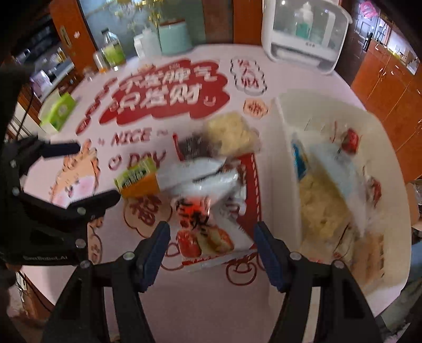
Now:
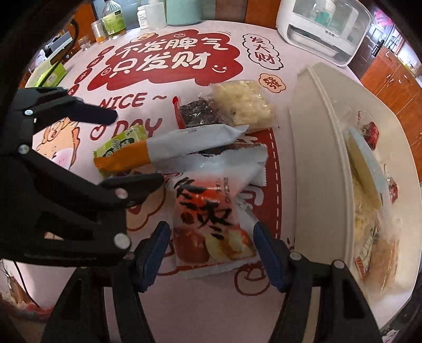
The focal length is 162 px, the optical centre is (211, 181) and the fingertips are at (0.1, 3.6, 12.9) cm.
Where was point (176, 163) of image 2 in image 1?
[176, 189]
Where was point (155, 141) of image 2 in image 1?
[161, 173]
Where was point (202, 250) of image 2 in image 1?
[196, 246]
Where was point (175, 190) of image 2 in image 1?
[175, 205]
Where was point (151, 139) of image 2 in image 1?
[158, 171]
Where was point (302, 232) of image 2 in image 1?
[277, 233]
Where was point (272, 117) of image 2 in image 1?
[249, 144]
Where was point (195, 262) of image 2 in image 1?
[193, 257]
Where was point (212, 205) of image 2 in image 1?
[197, 214]
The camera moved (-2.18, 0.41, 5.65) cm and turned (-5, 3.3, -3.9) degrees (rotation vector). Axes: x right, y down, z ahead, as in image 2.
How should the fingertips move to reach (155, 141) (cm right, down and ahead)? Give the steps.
Match in image 1: (161, 173)
Lens distortion: too large to triangulate
Depth by eye ≈ 11.6 cm
Right of the camera ≈ -4.3 cm
Down from the camera ≈ -3.1 cm
From the fingertips = (right, down, depth) - fingertips = (-4.3, -3.1, 11.6) - (0.1, 3.6, 12.9) = (-4.4, -6.7, -1.3) cm
Between the fingers? no
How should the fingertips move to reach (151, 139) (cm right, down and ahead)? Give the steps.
Match in image 1: (158, 171)
Lens distortion: too large to triangulate
Depth by eye ≈ 11.6 cm
Right of the camera ≈ -4.7 cm
Down from the camera ≈ -3.3 cm
From the fingertips = (right, down, depth) - fingertips = (-4.7, -3.3, 11.6) - (0.1, 3.6, 12.9) = (-4.8, -6.9, -1.3) cm
Between the fingers? no
